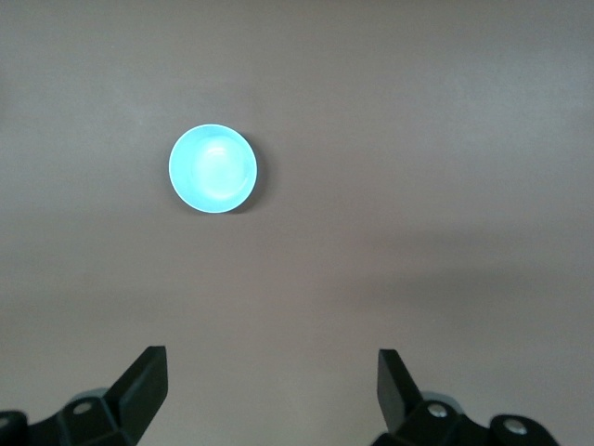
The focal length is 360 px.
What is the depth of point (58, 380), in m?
0.580
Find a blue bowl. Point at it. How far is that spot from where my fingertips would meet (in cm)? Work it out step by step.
Where the fingertips would meet: pixel (275, 355), depth ≈ 16.4 cm
Blue bowl: pixel (213, 167), depth ≈ 52.8 cm
Forward = object depth - fingertip depth = 52.8 - 16.4 = 36.4 cm
Right of the fingertips ≈ -11.5 cm
Down from the fingertips ≈ -14.3 cm
Total distance = √(forward² + right² + down²) = √(36.4² + (-11.5)² + (-14.3)²) = 40.8 cm
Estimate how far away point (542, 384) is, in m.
0.587
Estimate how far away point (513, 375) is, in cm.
58.5
